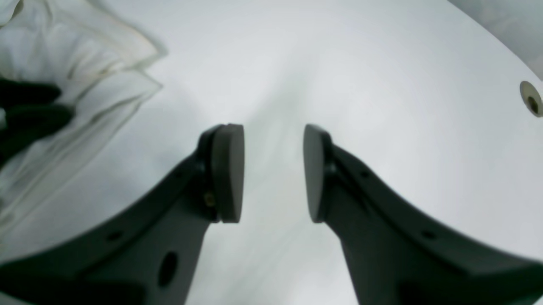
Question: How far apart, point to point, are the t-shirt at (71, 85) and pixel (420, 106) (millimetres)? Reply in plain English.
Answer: roughly 422 mm

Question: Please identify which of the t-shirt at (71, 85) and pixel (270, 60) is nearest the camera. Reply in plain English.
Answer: Should be the t-shirt at (71, 85).

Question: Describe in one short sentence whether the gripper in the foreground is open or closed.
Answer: The gripper is open, with a gap between its two black fingers.

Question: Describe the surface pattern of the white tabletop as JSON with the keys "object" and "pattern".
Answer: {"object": "white tabletop", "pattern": "plain"}

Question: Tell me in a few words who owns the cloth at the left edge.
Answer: Can't tell from the photo.

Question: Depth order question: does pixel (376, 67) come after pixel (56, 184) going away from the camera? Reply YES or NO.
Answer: YES

